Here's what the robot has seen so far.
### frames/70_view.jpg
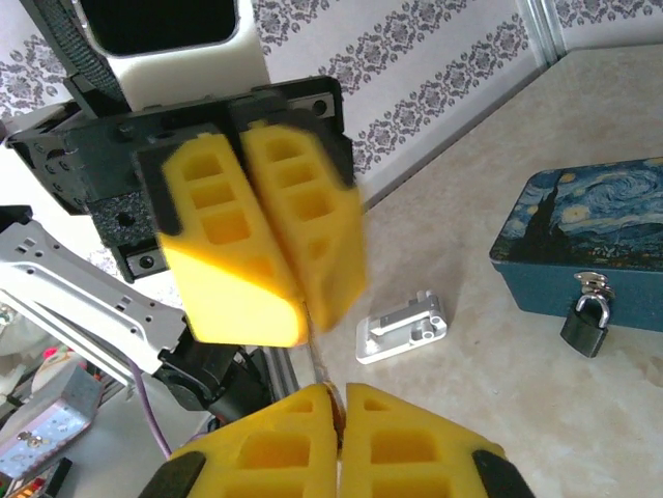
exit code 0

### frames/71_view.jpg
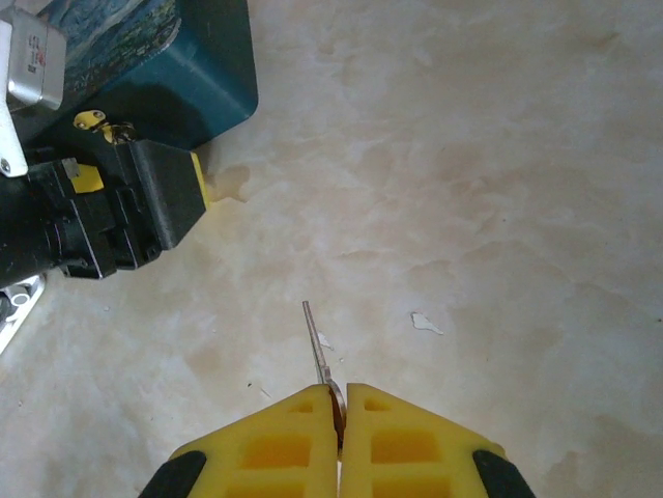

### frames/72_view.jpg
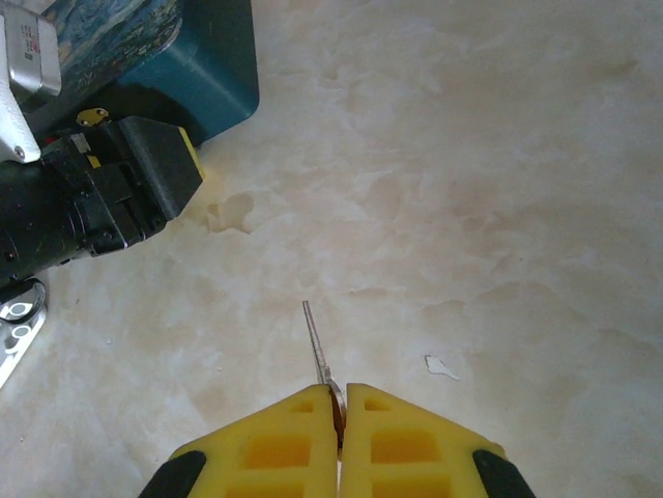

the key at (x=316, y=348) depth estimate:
208 mm
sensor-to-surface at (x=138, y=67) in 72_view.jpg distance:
223 mm
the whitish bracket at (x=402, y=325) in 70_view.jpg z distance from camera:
451 mm
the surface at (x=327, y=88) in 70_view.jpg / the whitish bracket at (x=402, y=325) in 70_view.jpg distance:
333 mm
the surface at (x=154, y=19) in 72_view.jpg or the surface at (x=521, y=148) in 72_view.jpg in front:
the surface at (x=521, y=148) in 72_view.jpg
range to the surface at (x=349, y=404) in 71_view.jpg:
80 mm
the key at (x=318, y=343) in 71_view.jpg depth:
207 mm
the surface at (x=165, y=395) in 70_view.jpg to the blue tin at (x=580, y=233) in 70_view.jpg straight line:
646 mm
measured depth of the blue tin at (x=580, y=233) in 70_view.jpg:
331 mm
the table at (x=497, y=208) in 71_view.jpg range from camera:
186 mm
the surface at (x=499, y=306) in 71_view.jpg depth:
174 mm
